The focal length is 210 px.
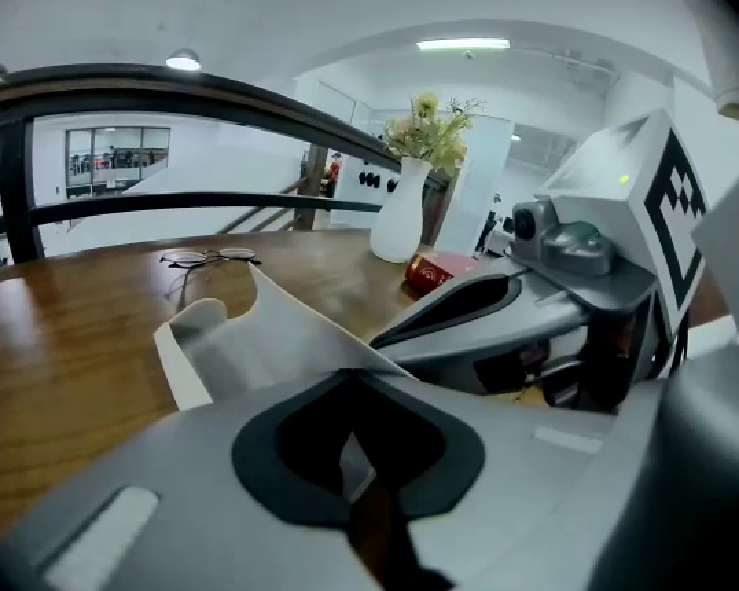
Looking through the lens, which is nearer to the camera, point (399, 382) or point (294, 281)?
point (399, 382)

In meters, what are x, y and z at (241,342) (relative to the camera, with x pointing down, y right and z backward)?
(0.038, -0.096, -0.138)

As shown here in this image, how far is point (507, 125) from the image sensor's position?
2.044 meters

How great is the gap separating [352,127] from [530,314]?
618 millimetres

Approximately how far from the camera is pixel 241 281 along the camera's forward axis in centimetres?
21.0

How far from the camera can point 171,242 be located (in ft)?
0.740

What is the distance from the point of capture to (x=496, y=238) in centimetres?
339.4

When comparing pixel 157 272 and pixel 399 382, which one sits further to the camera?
pixel 157 272

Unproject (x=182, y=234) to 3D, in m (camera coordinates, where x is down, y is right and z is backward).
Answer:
(-0.478, -1.548, -1.259)

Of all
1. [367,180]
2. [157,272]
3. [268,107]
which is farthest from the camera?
[367,180]

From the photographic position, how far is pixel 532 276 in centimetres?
9.9

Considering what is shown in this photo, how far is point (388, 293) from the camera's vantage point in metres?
0.292

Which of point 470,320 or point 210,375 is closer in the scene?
point 470,320

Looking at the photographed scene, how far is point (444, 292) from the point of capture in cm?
12.2

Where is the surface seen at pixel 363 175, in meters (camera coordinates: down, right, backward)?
(-2.313, -0.083, -3.575)

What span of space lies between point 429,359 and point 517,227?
94 mm

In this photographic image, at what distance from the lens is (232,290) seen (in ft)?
0.629

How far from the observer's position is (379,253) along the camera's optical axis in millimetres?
404

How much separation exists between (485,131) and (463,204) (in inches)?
44.58

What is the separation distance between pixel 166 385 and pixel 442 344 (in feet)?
0.531

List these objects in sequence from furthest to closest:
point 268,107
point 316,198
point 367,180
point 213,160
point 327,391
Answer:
point 367,180 > point 213,160 > point 316,198 > point 268,107 > point 327,391

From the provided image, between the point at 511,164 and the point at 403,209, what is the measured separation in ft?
14.725

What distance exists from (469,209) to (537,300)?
10.633 ft
